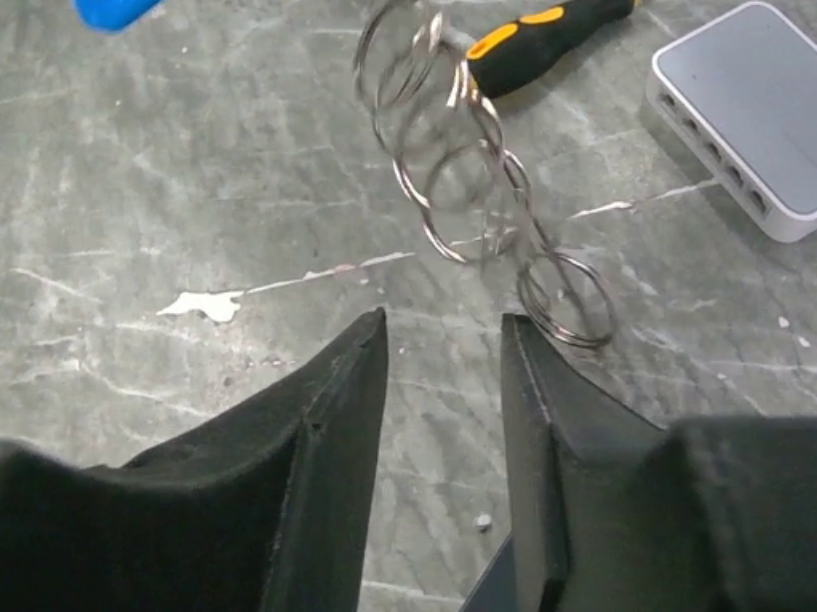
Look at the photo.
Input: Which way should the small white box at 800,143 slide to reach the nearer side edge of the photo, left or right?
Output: Right.
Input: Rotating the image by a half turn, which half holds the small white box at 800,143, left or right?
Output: Left.
